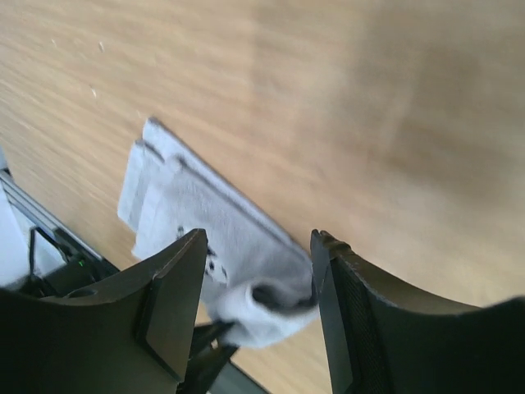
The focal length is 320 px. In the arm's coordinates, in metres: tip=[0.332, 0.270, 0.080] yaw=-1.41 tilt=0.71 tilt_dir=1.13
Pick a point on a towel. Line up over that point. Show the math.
Towel: at (257, 278)
Where the gripper would land: (321, 185)
Offset right in the picture ≈ -0.038 m
Offset up in the picture ≈ -0.083 m
Picture right, in the arm's axes = (cos(yaw), sin(yaw)) = (cos(-1.41), sin(-1.41)) = (0.160, -0.987)
Picture up, in the arm's axes = (-sin(yaw), cos(yaw)) = (0.987, 0.160)
Move = offset right * picture right + offset up * picture up = -0.038 * (0.160, -0.987) + (-0.083) * (0.987, 0.160) = (-0.088, 0.024) m
Goal = tip + move = (0.332, 0.270) + (-0.088, 0.024) = (0.244, 0.294) m
Distance to move = sqrt((-0.088)^2 + 0.024^2) = 0.091 m
Already lined up (within 0.02 m)? 0.091 >= 0.02, so no
